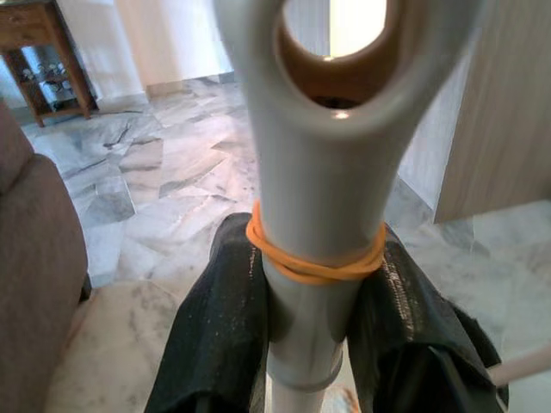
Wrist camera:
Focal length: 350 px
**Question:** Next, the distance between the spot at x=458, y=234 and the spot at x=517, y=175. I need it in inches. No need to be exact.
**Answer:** roughly 11 inches

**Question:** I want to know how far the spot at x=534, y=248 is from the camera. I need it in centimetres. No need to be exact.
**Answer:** It's roughly 106 centimetres from the lens.

